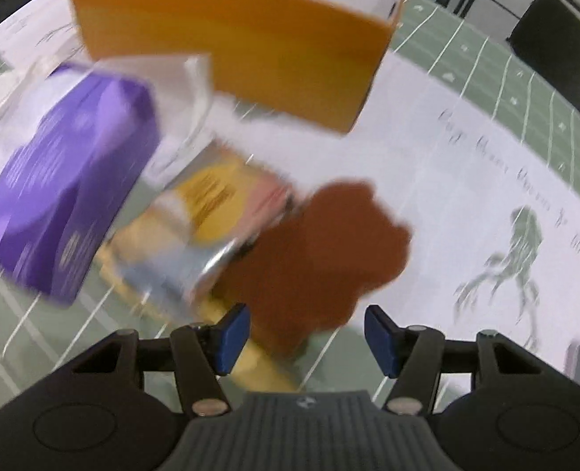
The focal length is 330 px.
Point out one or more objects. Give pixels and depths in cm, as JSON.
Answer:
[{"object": "purple tissue pack", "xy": [61, 182], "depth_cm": 15.1}, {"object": "reddish-brown soft toy", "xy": [322, 253], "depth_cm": 19.7}]

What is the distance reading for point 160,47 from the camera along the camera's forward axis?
0.775ft

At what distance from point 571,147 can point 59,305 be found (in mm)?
611

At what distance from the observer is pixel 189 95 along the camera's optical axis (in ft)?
0.85

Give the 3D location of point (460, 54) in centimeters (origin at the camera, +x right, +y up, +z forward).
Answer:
(22.9, 24.8, 36.0)

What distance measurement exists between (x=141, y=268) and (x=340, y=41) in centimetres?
18.8

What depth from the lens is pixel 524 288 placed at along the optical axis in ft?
0.80

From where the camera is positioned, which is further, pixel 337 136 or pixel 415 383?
pixel 337 136

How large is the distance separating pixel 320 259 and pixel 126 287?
121 mm

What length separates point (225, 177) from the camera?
0.694ft

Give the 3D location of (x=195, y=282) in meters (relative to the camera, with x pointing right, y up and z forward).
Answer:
(-0.052, -0.025, 0.175)

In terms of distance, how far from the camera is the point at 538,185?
292mm

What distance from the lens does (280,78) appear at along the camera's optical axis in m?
0.24

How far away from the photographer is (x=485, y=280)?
24.0 centimetres

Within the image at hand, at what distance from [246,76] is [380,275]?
7.22 inches

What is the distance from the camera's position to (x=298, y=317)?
183 mm

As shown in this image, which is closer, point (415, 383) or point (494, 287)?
point (415, 383)

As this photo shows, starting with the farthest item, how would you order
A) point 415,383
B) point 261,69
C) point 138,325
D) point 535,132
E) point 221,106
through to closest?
point 535,132
point 221,106
point 261,69
point 138,325
point 415,383
